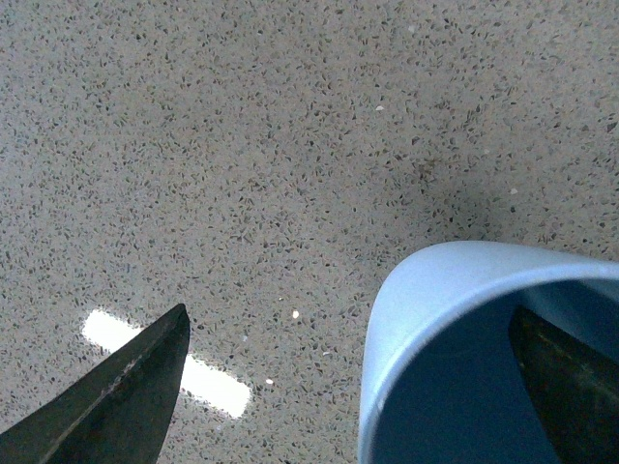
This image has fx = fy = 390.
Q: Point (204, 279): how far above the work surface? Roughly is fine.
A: Its height is 0 mm.
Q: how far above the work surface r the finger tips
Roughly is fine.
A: I'd estimate 83 mm.
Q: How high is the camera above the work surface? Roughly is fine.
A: It's 184 mm up.
